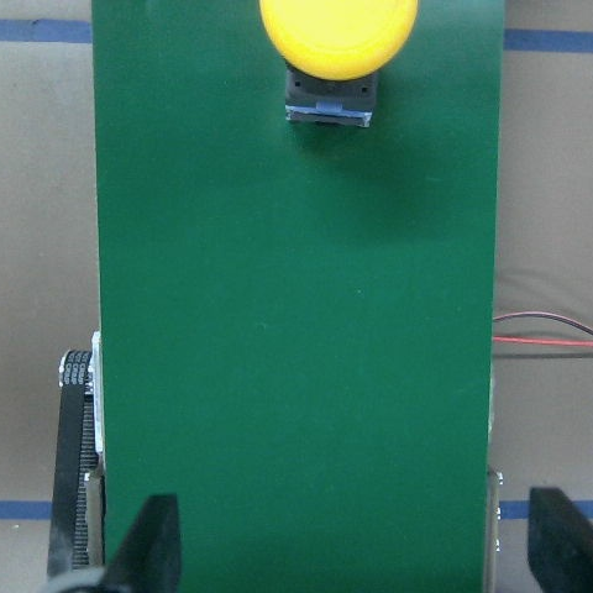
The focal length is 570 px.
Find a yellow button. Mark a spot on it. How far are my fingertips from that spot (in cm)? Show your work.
Where the fingertips would meet: pixel (349, 503), depth ≈ 16.0 cm
Yellow button: pixel (336, 40), depth ≈ 14.8 cm
Forward = object depth - fingertip depth = 14.8 - 16.0 = -1.2 cm
Right of the fingertips ≈ -0.4 cm
Down from the fingertips ≈ -12.4 cm
Total distance = √(forward² + right² + down²) = √((-1.2)² + (-0.4)² + (-12.4)²) = 12.5 cm
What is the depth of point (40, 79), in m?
0.274
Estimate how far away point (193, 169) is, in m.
0.209
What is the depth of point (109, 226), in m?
0.210
